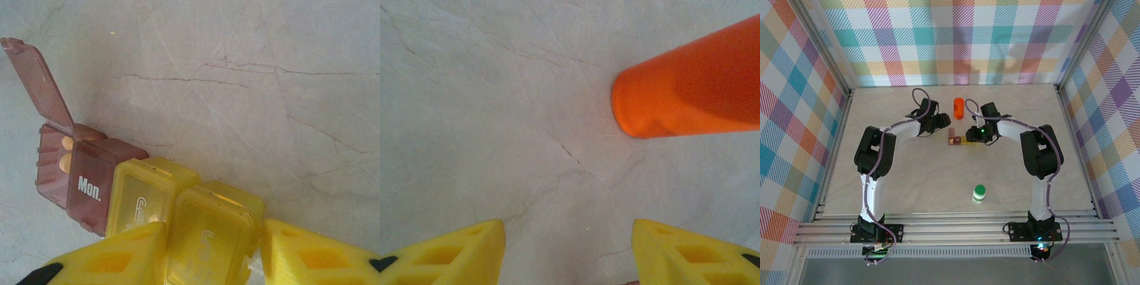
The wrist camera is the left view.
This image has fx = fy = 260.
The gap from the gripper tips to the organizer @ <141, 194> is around 1.2 inches.
